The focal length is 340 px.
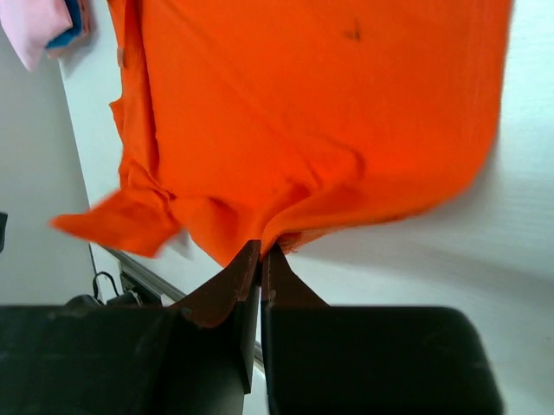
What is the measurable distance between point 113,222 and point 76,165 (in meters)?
0.424

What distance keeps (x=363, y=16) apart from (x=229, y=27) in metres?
0.148

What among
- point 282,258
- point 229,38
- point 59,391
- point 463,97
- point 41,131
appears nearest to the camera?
point 59,391

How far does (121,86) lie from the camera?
516mm

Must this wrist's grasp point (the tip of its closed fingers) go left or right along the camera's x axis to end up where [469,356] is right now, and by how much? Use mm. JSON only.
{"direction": "right", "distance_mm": 25}

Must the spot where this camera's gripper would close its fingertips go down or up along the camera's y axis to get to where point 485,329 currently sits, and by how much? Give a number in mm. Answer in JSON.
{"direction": "down", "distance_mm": 64}

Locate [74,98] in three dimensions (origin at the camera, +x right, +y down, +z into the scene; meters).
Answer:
(-0.435, -0.243, 0.717)

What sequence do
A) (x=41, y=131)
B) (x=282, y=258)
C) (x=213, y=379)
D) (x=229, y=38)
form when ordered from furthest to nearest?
1. (x=41, y=131)
2. (x=229, y=38)
3. (x=282, y=258)
4. (x=213, y=379)

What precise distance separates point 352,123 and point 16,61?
30.71 inches

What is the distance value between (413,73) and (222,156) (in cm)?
22.5

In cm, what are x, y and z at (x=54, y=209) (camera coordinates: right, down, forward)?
(-54.2, -0.7, 81.9)

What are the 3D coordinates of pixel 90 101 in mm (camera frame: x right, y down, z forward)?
(-363, -216, 653)

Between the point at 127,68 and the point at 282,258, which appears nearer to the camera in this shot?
the point at 282,258

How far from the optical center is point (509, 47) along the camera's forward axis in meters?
0.184

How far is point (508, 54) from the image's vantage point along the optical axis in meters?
0.185

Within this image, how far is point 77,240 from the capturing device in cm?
87.7

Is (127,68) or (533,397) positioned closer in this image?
(533,397)

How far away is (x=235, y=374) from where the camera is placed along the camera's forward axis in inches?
2.90

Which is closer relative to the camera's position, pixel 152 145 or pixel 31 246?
pixel 152 145

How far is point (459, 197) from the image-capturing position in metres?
0.221

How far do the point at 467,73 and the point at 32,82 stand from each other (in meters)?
0.849

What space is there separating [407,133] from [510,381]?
0.598 feet

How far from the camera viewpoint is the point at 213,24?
343 mm

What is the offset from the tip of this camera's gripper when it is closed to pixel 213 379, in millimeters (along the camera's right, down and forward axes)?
(-5, 13, -89)

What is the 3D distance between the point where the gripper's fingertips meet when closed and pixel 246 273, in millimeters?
42

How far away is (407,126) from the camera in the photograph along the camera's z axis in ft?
0.757

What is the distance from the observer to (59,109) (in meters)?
0.765
